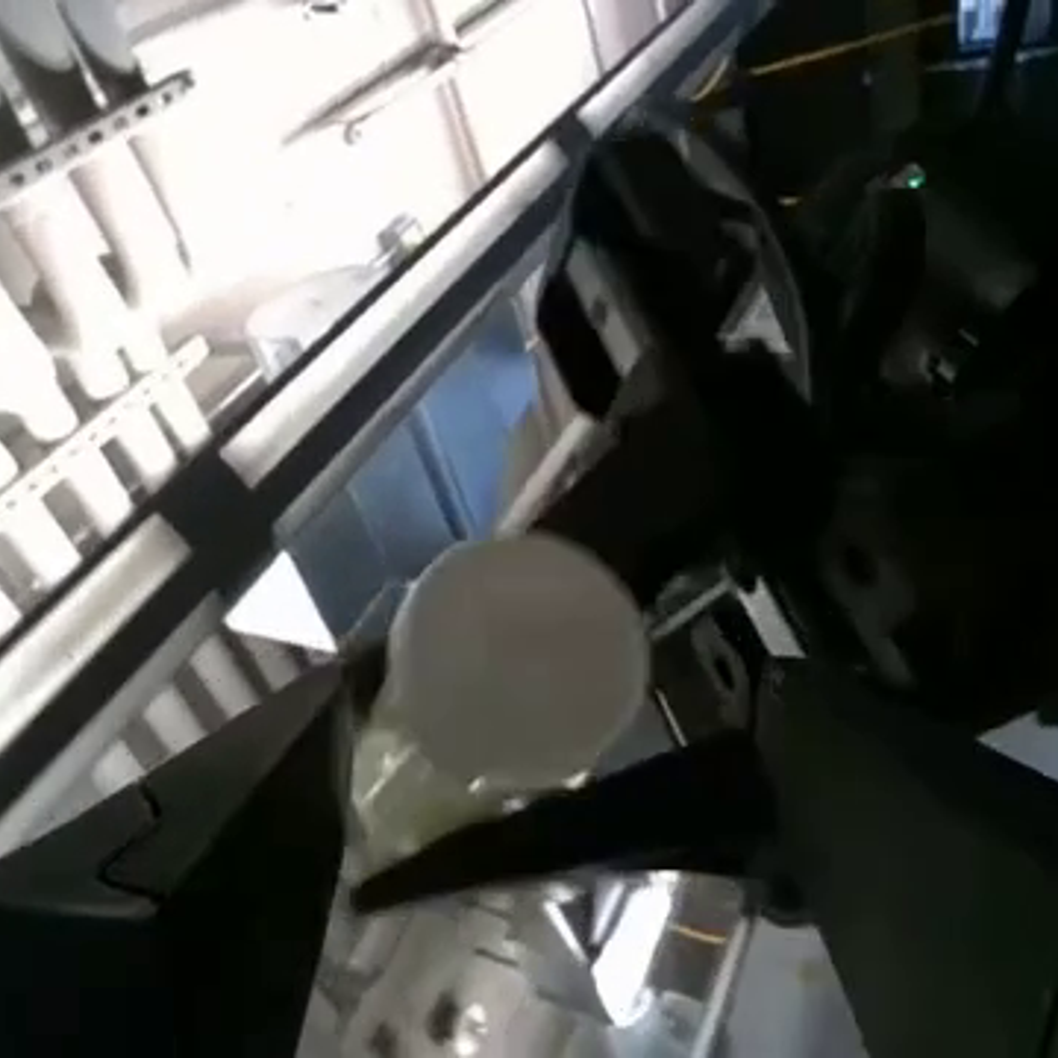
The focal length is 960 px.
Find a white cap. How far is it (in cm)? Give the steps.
Location: (518, 680)
Opposite edges: (423, 755), (608, 570)
Span in the image = sqrt((608 - 423)^2 + (755 - 570)^2) = 262 px
Physical span ≈ 2.7 cm
Depth = focal length * physical span / span in the image = 960 * 2.7 / 262 = 9.9 cm
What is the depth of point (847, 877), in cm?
8.5
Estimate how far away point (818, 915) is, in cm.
9.1
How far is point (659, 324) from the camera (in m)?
0.18
